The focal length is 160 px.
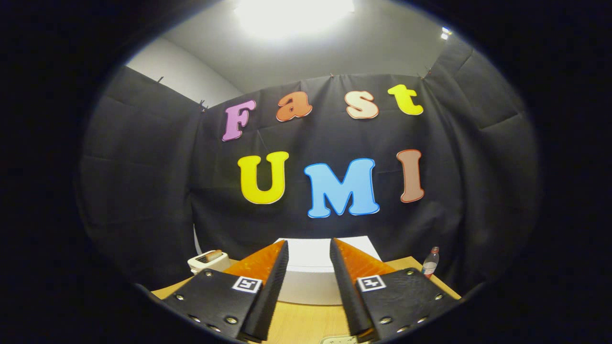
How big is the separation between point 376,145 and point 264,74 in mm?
2254

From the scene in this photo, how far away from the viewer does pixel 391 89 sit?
2.413 feet

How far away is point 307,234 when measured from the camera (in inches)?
27.80

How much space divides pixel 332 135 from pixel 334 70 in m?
1.927

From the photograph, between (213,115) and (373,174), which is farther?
(213,115)

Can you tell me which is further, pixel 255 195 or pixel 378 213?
pixel 255 195

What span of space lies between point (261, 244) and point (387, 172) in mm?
758

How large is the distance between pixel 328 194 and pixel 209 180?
72.1 cm

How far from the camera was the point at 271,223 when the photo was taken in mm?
745

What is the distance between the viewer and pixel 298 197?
732mm

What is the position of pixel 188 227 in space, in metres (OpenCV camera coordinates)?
(-0.790, 0.366, 0.746)

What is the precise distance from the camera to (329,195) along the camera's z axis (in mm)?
702

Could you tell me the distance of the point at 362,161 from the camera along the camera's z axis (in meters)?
0.693

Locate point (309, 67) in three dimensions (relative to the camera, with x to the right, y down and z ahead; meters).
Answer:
(-0.011, -1.866, 1.748)

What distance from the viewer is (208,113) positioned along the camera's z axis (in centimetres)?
97.9

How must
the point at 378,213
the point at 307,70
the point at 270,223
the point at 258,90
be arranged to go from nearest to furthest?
the point at 378,213
the point at 270,223
the point at 258,90
the point at 307,70

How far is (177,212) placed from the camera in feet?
2.256

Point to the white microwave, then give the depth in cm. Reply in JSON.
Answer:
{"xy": [311, 279], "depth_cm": 35.3}
